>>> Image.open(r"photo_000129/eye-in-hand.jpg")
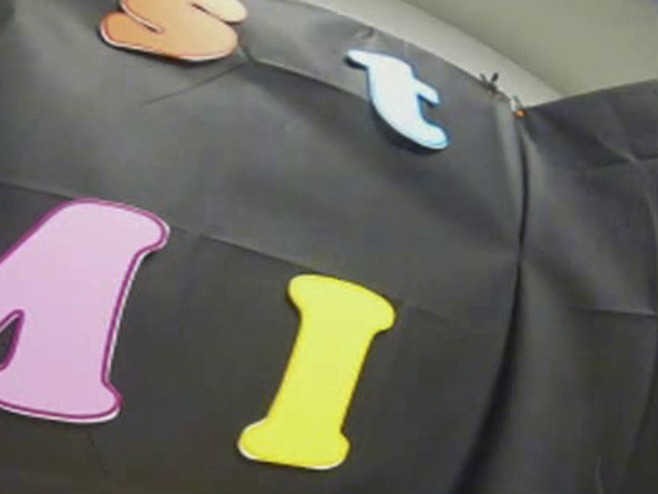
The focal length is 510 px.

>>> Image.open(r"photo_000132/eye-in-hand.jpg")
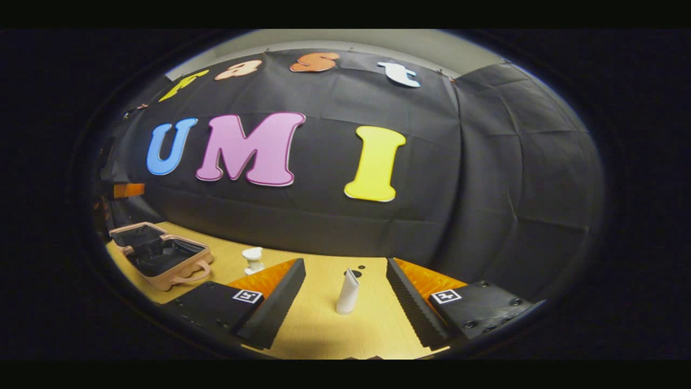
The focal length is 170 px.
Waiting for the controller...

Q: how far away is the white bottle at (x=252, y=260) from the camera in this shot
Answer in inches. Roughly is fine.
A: 10 inches
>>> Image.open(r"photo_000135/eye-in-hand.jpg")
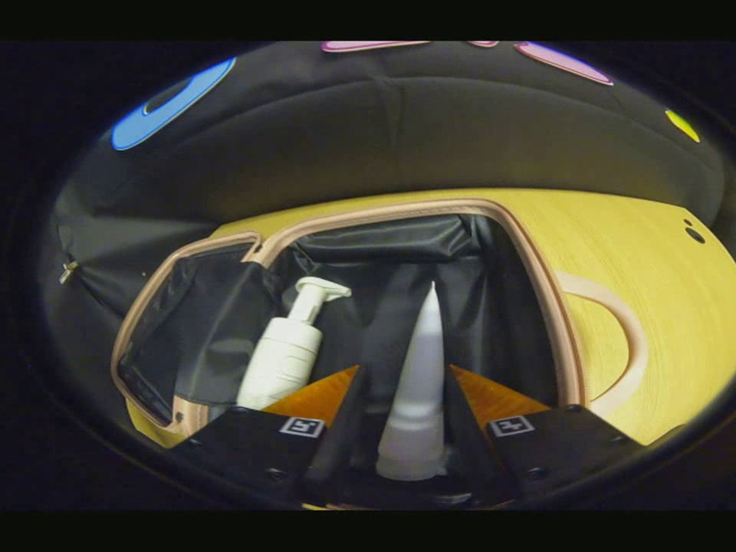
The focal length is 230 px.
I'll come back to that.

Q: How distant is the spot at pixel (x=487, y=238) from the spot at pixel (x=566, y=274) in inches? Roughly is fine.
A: 4 inches
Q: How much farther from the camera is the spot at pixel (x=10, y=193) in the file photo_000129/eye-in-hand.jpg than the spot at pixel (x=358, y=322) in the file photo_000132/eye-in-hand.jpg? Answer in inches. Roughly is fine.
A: 9 inches
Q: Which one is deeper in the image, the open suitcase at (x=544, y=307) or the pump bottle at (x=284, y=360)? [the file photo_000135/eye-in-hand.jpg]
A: the pump bottle
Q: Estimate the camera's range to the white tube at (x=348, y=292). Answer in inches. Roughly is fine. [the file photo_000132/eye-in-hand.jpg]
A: 11 inches
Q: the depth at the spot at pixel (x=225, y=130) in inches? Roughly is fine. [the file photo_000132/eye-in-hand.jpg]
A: 15 inches
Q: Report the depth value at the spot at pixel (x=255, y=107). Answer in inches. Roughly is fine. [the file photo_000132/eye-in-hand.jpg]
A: 16 inches
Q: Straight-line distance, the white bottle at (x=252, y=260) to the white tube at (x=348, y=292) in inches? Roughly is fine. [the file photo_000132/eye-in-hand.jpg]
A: 8 inches
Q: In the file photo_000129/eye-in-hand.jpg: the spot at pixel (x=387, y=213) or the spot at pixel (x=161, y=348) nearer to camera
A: the spot at pixel (x=161, y=348)
